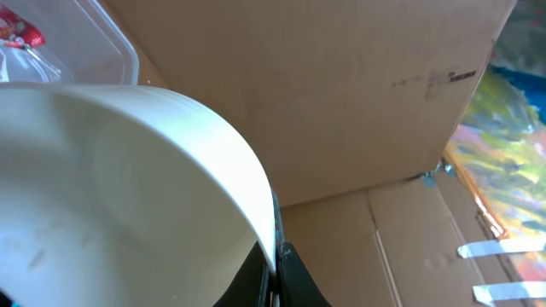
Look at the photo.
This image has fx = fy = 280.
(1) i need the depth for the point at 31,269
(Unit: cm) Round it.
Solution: 11 centimeters
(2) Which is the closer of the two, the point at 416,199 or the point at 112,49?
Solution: The point at 112,49
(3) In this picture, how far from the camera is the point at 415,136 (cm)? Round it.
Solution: 96 centimeters
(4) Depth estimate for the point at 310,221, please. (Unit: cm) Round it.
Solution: 130 centimeters
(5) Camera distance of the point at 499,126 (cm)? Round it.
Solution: 122 centimeters
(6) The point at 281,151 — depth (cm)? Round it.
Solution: 93 centimeters
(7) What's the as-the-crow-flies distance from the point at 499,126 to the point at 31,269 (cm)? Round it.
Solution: 157 centimeters
